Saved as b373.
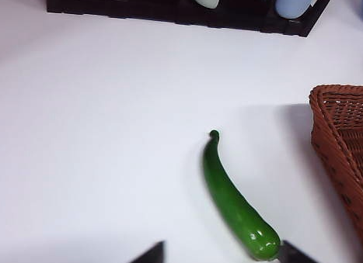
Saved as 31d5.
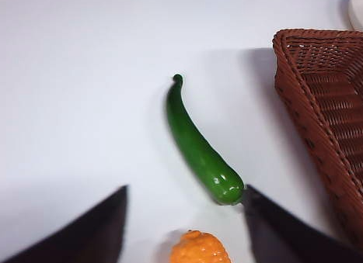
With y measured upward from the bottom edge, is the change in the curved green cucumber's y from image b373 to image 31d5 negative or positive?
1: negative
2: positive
2: positive
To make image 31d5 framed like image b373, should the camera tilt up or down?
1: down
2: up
2: up
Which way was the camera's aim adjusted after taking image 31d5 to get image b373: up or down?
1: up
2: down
1: up
